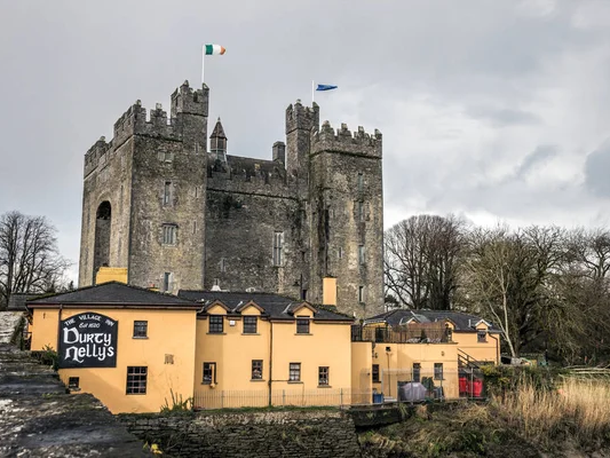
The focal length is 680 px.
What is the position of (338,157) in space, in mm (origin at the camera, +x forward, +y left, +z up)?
(46503, -2269, 4889)

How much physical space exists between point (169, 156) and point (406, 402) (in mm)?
20419

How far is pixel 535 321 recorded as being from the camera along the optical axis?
4588 cm

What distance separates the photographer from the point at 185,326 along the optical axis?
89.2ft

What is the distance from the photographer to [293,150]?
4792cm

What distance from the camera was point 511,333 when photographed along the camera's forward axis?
152 ft

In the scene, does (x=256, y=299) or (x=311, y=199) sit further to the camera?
(x=311, y=199)

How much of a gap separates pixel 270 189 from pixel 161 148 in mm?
8528

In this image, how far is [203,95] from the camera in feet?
139

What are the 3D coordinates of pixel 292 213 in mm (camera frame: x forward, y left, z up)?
(46517, 858, 1056)

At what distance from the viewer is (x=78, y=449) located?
201 inches

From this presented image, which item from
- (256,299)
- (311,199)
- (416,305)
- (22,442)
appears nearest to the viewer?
(22,442)

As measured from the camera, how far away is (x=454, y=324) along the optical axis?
37853 millimetres

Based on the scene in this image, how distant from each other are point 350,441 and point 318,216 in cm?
2072

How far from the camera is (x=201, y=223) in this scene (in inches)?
1617

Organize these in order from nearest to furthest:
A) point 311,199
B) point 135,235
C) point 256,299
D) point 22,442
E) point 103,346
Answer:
1. point 22,442
2. point 103,346
3. point 256,299
4. point 135,235
5. point 311,199

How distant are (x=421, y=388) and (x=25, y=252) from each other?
35305 millimetres

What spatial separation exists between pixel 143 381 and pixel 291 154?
998 inches

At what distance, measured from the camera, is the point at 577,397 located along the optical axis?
2891 cm

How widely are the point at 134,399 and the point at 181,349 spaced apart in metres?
2.54

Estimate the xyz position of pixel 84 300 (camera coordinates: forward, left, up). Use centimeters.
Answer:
(2614, 844, -273)

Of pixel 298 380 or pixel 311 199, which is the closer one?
pixel 298 380
